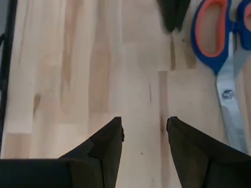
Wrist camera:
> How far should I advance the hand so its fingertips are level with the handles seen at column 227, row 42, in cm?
9.2cm.
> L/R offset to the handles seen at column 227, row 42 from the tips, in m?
Right by 0.092m.
